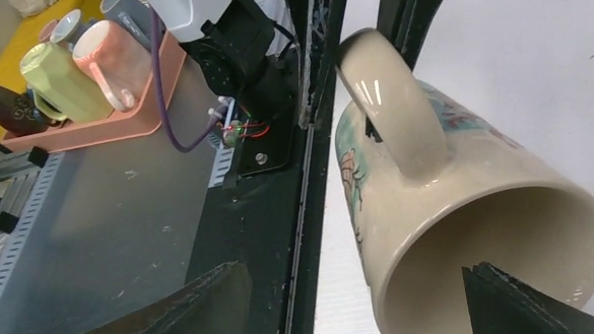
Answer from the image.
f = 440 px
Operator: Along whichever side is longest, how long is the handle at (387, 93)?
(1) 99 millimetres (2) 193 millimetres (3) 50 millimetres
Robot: (3)
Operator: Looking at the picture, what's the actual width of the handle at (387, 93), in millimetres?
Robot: 18 millimetres.
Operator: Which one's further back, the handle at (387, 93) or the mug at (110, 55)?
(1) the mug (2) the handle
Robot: (1)
